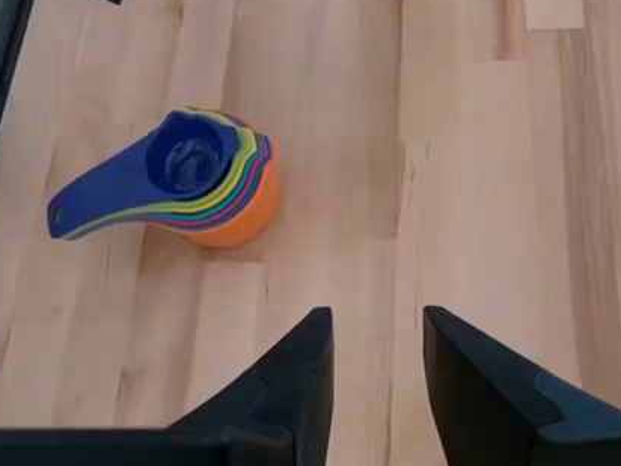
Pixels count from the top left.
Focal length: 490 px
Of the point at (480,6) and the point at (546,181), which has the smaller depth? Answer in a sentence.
Out of the point at (480,6) and the point at (546,181), closest to the camera is the point at (546,181).

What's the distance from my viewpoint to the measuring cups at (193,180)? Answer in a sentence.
From the lens, the measuring cups at (193,180) are about 30.2 cm away.

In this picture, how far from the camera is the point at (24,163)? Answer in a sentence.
The camera's distance to the point at (24,163) comes out to 40.6 cm.

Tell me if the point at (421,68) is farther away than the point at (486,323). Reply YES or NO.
YES

